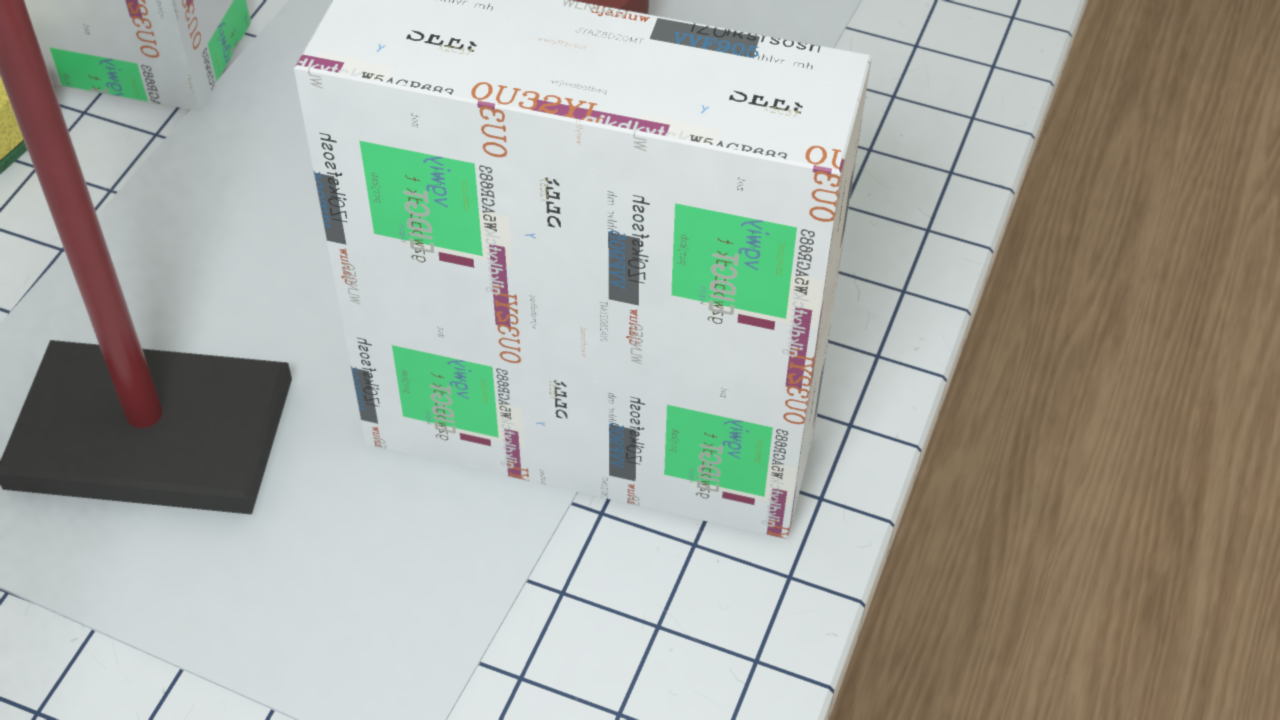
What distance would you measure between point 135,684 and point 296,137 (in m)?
0.279

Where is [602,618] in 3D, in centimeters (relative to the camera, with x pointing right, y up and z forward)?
(-1.4, -9.6, 64.8)

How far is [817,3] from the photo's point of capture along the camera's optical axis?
863mm

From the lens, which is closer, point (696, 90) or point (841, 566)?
point (696, 90)

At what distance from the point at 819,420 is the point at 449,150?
0.225 meters

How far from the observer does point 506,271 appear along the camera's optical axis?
586 millimetres

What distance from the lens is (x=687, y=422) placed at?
2.053ft

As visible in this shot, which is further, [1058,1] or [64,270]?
[1058,1]

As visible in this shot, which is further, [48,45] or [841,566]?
[48,45]

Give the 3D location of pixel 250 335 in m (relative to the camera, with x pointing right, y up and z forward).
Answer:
(-0.162, 0.010, 0.727)

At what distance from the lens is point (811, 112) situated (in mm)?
527

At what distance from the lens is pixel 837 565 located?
26.10 inches

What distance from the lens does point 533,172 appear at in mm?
545

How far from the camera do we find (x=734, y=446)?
0.630m

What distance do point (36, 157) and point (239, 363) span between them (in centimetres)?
15.5

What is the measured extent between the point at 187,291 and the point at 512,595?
0.207 m

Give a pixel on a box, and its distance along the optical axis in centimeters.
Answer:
(586, 242), 56.5 centimeters

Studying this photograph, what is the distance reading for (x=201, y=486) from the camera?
0.662m
